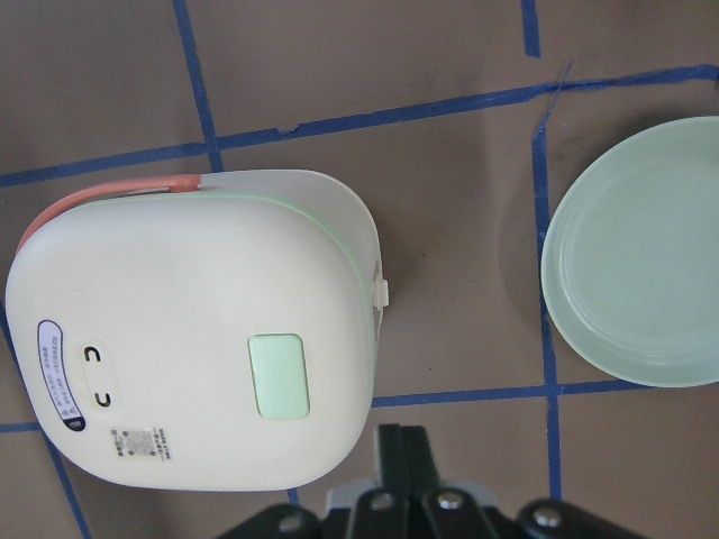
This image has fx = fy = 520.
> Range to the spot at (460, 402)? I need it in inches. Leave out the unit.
17.8
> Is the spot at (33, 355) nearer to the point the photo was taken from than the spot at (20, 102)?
yes
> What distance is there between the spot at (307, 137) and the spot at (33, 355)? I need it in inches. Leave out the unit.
9.1
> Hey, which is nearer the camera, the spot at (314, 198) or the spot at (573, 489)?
spot at (314, 198)
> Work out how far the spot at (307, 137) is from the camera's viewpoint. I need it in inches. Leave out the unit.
15.6
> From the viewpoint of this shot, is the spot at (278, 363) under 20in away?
yes
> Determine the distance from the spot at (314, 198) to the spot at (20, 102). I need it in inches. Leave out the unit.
11.5
